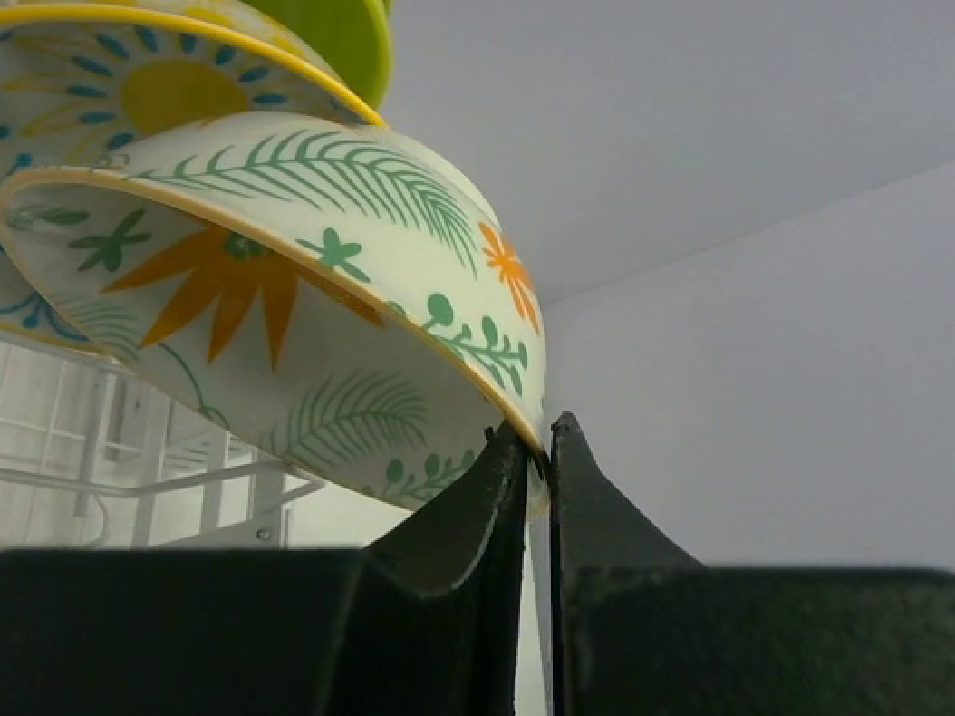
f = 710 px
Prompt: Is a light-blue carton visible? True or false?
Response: False

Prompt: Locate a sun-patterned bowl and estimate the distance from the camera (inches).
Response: <111, 91>, 6 inches

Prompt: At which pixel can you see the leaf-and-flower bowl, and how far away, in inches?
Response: <292, 325>, 7 inches

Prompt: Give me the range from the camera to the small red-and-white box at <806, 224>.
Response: No small red-and-white box in view

